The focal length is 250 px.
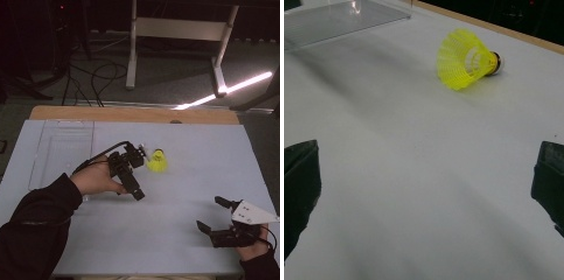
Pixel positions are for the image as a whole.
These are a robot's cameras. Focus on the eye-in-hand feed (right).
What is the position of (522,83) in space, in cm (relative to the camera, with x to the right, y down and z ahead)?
(11.7, -6.8, 31.5)

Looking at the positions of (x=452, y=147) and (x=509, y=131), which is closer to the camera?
(x=452, y=147)

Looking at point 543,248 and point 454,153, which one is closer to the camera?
point 543,248

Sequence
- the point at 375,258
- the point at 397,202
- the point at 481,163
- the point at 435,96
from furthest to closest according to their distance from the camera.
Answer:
1. the point at 435,96
2. the point at 481,163
3. the point at 397,202
4. the point at 375,258

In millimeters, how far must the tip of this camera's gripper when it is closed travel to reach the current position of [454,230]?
76

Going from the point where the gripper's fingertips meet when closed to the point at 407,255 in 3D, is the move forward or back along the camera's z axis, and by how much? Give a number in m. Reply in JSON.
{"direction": "forward", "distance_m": 0.036}

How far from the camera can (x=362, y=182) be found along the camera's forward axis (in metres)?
0.18

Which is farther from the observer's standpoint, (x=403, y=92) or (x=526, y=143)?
(x=403, y=92)

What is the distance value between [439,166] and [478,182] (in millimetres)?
32

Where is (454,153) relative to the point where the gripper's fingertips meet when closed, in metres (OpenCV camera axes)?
(0.027, 0.005, 0.105)

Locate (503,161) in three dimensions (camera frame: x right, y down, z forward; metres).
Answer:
(0.065, 0.018, 0.216)

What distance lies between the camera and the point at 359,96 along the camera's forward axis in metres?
0.27

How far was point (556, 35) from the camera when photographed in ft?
3.67

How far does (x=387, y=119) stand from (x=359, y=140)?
0.125 feet

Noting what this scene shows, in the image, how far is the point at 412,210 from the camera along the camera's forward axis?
172 mm

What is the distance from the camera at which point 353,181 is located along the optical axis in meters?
0.18

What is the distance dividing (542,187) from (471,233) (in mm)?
88

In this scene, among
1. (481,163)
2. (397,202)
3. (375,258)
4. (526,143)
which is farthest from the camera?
(526,143)

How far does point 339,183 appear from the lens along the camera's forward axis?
182 millimetres

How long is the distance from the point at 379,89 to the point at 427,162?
11.9 centimetres

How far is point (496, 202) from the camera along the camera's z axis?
7.27 inches

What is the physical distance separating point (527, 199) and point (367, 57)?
0.858 ft

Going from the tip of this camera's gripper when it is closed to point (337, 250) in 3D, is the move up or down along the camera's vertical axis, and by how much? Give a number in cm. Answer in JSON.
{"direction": "down", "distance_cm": 5.9}

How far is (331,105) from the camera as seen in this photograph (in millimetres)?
252

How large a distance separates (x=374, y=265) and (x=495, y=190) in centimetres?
10.1

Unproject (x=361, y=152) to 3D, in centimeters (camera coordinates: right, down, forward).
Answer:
(-5.2, 1.0, 20.8)

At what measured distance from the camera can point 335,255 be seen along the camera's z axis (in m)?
0.14
